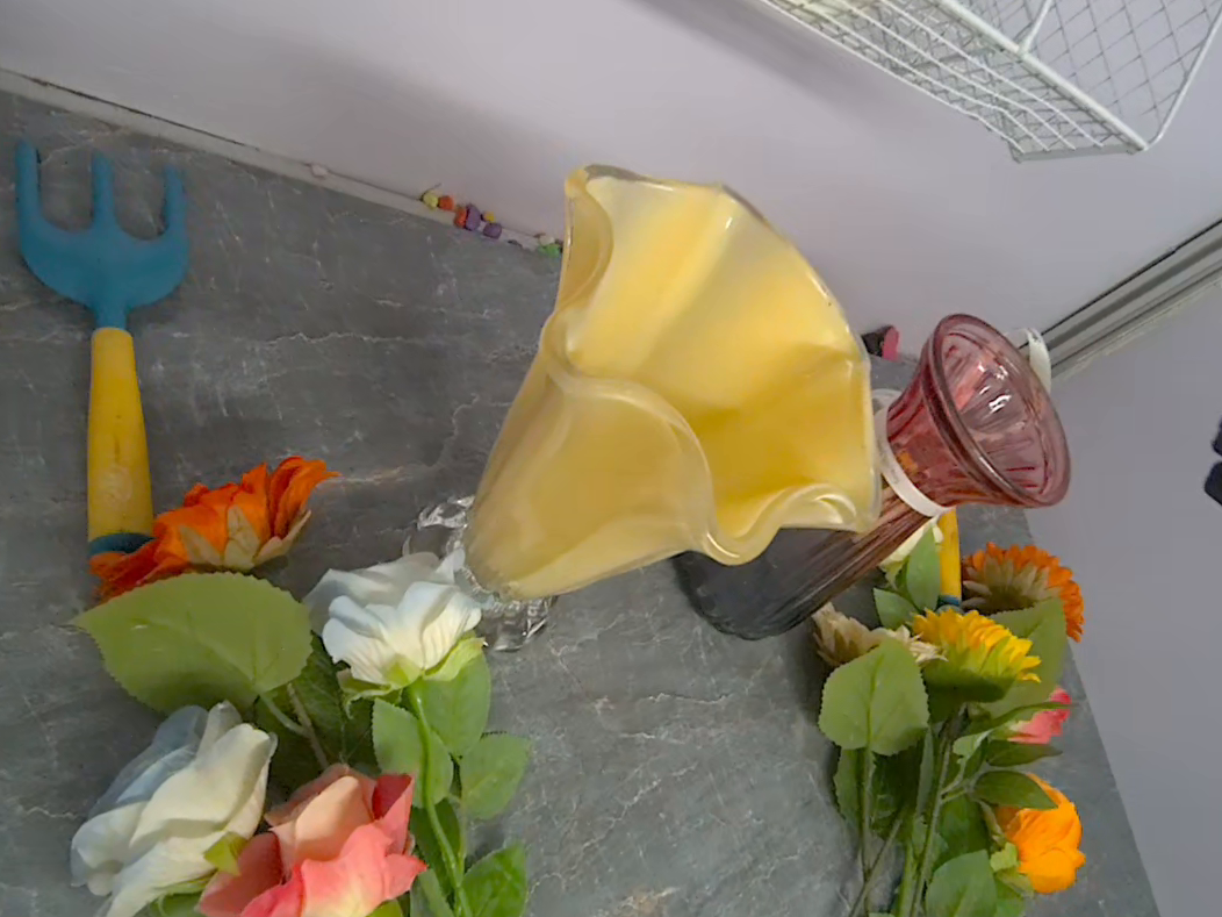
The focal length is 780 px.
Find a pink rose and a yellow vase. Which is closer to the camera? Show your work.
Pink rose: pixel (325, 864), depth ≈ 29.5 cm
Yellow vase: pixel (627, 452), depth ≈ 24.8 cm
Depths: 24.8 < 29.5
Closer: yellow vase
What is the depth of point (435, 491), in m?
0.450
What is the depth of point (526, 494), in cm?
30.3
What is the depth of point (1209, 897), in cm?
64.8
